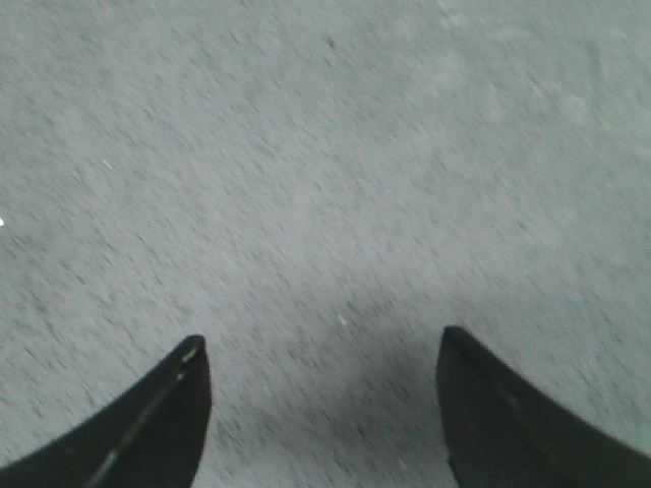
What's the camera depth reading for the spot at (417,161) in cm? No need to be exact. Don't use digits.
Thirty-five centimetres
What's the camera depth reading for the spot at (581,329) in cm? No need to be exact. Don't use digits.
Thirty-two centimetres
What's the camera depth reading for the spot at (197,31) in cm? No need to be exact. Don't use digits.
Thirty-eight centimetres
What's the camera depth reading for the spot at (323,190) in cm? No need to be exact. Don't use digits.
Thirty-three centimetres
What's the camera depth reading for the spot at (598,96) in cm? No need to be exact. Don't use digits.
Forty-one centimetres
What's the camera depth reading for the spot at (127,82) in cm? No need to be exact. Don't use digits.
Thirty-five centimetres
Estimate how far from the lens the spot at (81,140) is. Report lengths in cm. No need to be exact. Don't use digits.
Thirty-two centimetres
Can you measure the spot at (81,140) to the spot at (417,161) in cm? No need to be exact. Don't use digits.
Twenty-two centimetres
